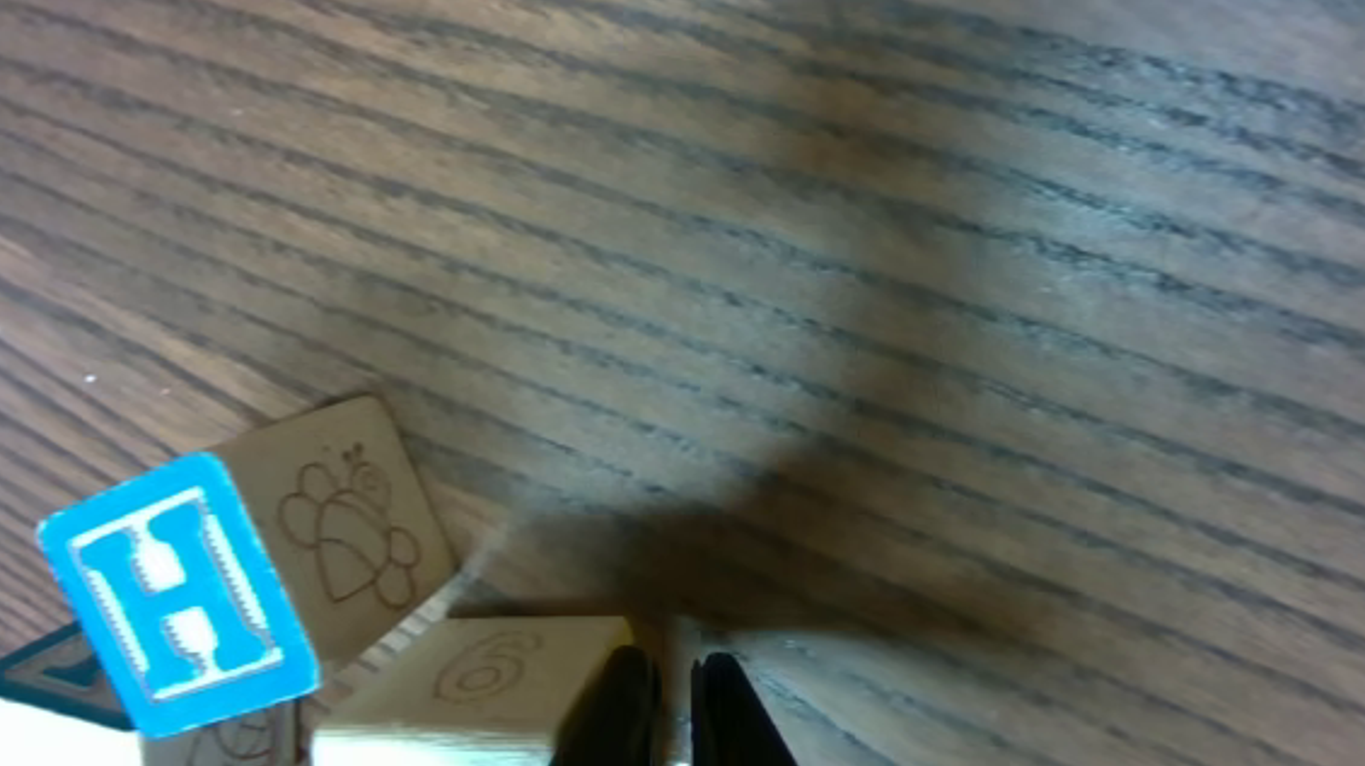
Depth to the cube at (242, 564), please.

Approximately 87 mm

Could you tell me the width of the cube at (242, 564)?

Approximately 29 mm

